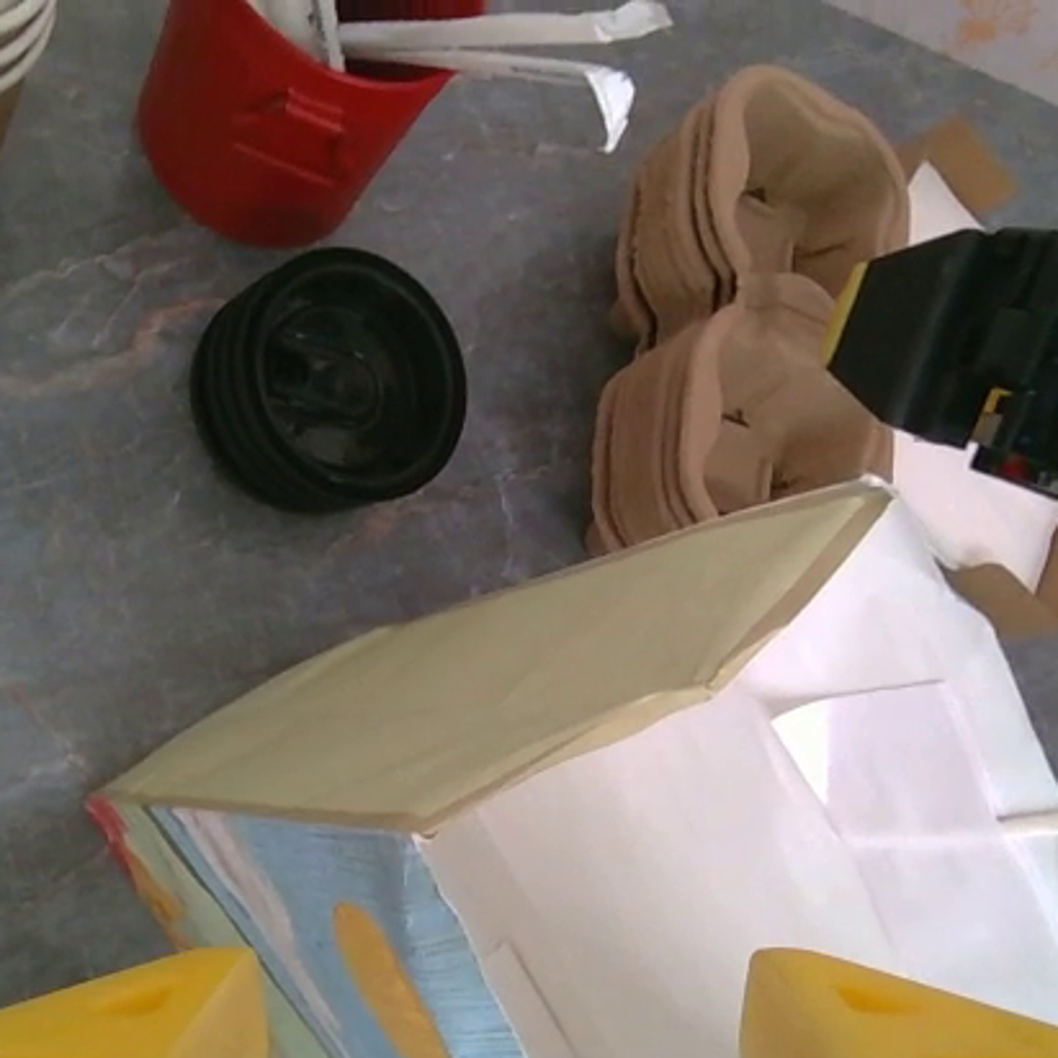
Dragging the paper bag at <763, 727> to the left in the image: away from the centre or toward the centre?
toward the centre
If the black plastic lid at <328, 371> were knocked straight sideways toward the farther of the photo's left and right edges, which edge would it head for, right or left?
right
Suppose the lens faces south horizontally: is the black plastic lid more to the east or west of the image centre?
east
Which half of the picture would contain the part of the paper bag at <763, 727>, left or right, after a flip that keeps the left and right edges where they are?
right
